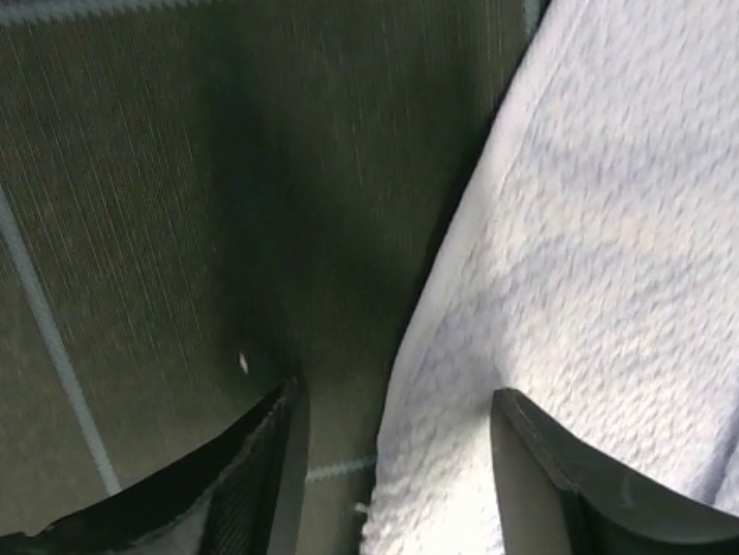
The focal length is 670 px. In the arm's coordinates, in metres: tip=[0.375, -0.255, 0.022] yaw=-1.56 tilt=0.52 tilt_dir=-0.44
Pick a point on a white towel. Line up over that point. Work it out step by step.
White towel: pixel (709, 176)
Where the gripper would land: (390, 383)
Gap right in the picture ≈ 0.075 m
Gap up in the picture ≈ 0.045 m
Picture right, in the arm's axes = (cos(yaw), sin(yaw)) = (cos(-1.56), sin(-1.56)) = (0.011, -1.000)
Picture up, in the arm's axes = (-sin(yaw), cos(yaw)) = (1.000, 0.011)
Move = gap right × picture right + gap up × picture up = 0.075 × (0.011, -1.000) + 0.045 × (1.000, 0.011) = (0.046, -0.075) m
Goal = tip + move = (0.375, -0.255) + (0.046, -0.075) = (0.421, -0.330) m
Distance to move = √(0.046² + (-0.075)²) = 0.088 m
Lined up already (within 0.02 m)? 0.088 ≥ 0.02, so no
